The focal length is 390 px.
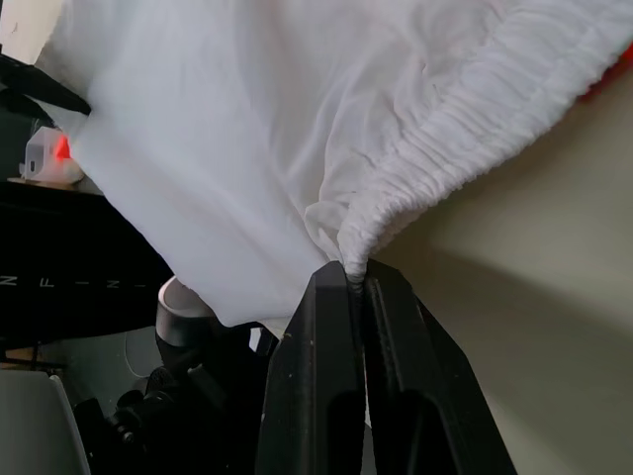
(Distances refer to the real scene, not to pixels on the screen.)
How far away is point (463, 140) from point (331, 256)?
1.50 inches

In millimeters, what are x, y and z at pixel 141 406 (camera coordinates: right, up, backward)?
(-136, -135, -311)

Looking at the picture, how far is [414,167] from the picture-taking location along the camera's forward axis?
78mm

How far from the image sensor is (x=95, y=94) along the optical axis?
210 millimetres

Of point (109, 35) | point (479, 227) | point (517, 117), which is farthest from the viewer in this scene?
point (109, 35)

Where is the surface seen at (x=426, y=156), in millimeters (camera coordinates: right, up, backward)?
(23, 16, -77)

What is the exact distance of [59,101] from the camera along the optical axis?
0.701 feet

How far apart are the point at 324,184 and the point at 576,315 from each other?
0.063 metres

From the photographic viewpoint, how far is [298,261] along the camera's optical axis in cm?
10.6

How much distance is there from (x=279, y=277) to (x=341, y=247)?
3.5 centimetres

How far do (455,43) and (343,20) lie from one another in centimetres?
3.1

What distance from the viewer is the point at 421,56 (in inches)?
3.19

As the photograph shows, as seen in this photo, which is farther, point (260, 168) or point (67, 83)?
point (67, 83)

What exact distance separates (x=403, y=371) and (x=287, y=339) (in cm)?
2.1

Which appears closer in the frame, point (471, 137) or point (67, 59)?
point (471, 137)

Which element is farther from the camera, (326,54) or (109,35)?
(109,35)

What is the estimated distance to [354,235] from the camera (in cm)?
7.9

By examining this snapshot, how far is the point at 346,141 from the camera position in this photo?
0.092m

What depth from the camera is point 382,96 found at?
0.287 ft

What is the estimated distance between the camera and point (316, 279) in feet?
0.254

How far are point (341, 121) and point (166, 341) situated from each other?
0.379m

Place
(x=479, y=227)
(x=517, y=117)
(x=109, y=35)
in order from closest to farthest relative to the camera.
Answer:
1. (x=517, y=117)
2. (x=479, y=227)
3. (x=109, y=35)

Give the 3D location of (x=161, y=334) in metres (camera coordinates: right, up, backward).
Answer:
(-0.161, -0.105, -0.418)
